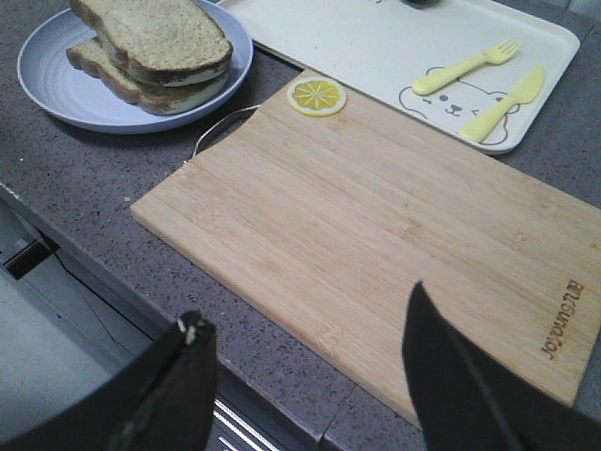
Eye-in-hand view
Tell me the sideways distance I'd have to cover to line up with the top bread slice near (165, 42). I'd say 5.0 inches to the left.
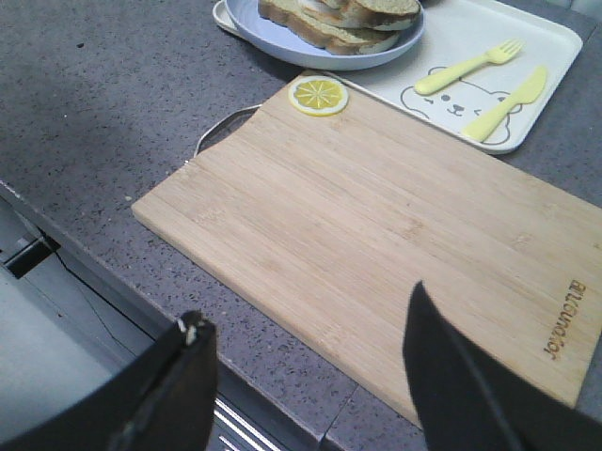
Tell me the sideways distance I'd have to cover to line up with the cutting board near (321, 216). I'd say 0.5 inches to the right.
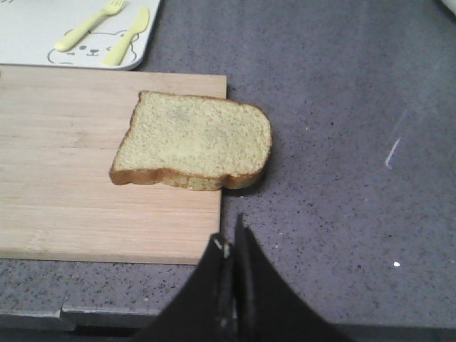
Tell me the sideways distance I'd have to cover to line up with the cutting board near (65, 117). I'd say 6.9 inches to the left.
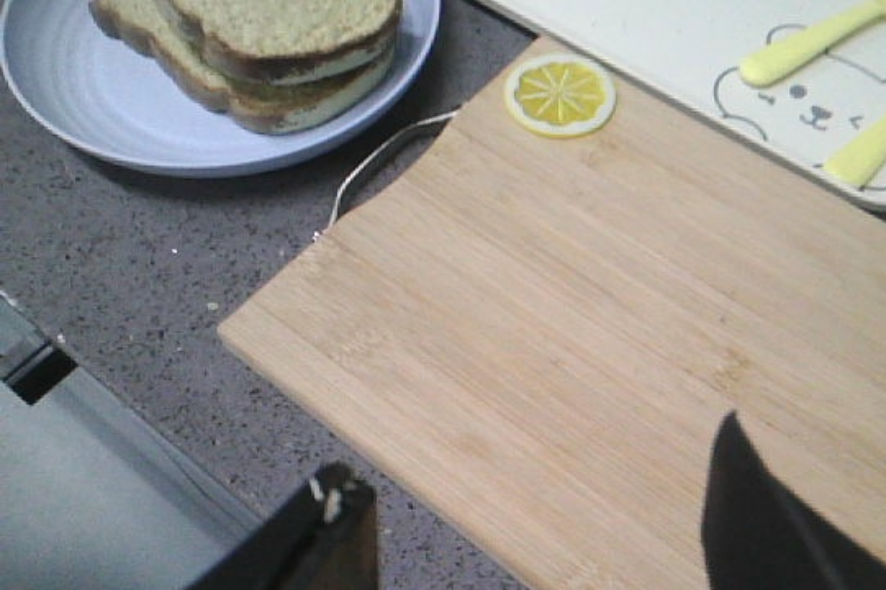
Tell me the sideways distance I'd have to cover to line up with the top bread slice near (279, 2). I'd say 4.8 inches to the left.
